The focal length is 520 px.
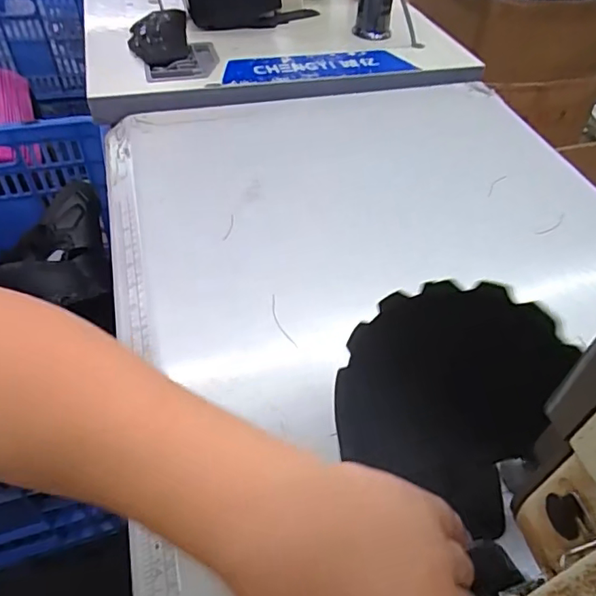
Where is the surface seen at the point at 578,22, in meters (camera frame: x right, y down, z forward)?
(0.785, -0.772, 1.378)

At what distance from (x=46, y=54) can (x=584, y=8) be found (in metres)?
1.465

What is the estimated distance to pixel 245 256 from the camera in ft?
1.624

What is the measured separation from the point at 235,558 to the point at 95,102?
0.585 m

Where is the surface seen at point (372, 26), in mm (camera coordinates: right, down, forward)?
(114, -415, 769)

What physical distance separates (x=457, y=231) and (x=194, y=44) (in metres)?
0.468

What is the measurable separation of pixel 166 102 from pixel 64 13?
37.69 inches

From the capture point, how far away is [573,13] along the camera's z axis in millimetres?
1376

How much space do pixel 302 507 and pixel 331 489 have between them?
0.015 m

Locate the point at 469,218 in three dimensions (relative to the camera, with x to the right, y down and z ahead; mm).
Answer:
(184, -86, 545)

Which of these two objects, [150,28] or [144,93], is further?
[150,28]

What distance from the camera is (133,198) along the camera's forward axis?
52.9 centimetres

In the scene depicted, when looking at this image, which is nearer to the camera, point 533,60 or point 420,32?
point 420,32

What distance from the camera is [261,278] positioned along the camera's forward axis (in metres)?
0.499

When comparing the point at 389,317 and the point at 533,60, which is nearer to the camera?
the point at 389,317

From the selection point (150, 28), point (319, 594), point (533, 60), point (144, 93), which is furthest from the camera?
point (533, 60)

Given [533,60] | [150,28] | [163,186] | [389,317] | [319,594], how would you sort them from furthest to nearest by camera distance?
[533,60] > [150,28] > [163,186] > [389,317] > [319,594]

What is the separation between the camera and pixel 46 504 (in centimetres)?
63.7

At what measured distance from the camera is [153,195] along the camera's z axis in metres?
0.519

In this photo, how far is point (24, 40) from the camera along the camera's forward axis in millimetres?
1327

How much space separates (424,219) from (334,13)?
50.5 cm

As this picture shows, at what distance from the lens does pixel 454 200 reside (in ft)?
1.798

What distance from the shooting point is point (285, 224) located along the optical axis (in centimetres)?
51.0
